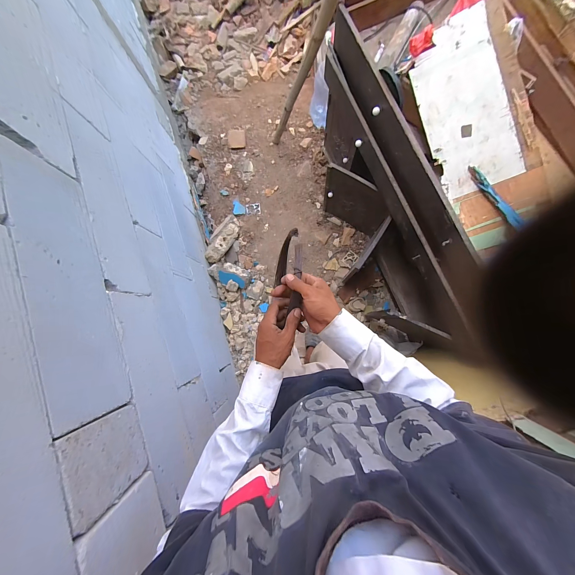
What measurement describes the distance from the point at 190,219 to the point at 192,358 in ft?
3.253

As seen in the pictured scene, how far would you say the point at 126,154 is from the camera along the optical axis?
1008 millimetres

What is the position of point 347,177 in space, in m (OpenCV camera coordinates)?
(0.282, -0.514, 1.149)

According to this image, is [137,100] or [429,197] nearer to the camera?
[429,197]

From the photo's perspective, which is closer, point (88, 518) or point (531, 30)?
point (88, 518)

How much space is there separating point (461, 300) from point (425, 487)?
829 millimetres

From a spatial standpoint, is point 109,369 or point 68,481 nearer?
point 68,481

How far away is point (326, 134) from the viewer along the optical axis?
4.996ft

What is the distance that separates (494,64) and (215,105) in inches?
74.93

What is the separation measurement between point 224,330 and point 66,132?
109.0 cm

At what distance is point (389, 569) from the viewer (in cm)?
14.3

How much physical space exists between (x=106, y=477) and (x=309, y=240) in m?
1.376

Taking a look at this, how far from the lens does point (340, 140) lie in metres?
1.370

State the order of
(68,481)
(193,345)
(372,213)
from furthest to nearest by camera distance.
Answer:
1. (372,213)
2. (193,345)
3. (68,481)

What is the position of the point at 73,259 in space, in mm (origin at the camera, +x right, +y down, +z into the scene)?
(-500, -65, 574)

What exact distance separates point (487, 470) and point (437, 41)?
1.152m

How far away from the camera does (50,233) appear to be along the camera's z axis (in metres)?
0.530

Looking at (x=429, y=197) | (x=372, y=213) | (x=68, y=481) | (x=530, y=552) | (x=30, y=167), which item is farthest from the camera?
(x=372, y=213)

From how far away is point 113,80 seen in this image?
3.747 ft

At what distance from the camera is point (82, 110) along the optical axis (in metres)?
0.819

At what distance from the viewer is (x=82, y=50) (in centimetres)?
94.7

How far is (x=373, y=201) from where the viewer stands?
3.992ft

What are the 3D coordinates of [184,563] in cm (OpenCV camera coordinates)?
(-8.1, 21.5, 19.1)
